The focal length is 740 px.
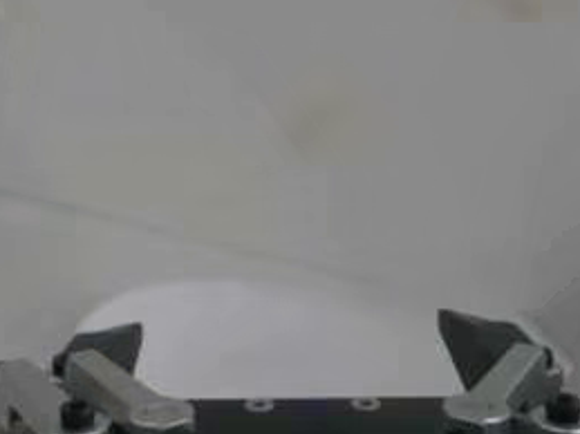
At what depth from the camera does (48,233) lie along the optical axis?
2.106ft

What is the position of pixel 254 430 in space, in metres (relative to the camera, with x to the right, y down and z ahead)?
(-0.008, 0.044, 0.158)

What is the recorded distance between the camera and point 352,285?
73.9 centimetres

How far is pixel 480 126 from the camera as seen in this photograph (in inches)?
29.20

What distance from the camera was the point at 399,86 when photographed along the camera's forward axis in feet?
2.386

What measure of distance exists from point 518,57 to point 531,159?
0.105 meters

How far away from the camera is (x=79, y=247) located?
630 mm

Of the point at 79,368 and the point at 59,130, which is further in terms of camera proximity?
the point at 59,130

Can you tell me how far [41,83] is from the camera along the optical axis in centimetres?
70.1

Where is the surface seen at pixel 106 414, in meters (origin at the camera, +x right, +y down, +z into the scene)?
(-0.039, 0.041, 0.156)

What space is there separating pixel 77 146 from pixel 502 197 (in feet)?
1.412

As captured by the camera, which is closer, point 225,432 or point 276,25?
point 225,432

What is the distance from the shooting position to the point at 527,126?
0.745 meters

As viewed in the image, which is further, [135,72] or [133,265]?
[135,72]

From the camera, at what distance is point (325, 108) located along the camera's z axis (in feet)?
2.382

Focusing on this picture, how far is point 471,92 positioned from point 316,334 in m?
0.325

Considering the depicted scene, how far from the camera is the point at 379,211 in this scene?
75.3 cm

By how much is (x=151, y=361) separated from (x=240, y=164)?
327 millimetres

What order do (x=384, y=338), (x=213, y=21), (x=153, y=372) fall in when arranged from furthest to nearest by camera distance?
(x=213, y=21), (x=384, y=338), (x=153, y=372)

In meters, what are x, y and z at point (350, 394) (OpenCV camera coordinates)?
(0.038, 0.114, 0.487)

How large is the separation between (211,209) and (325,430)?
23.24 inches

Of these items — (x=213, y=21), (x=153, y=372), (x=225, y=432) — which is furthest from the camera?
(x=213, y=21)

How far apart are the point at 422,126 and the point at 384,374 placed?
30.1 centimetres
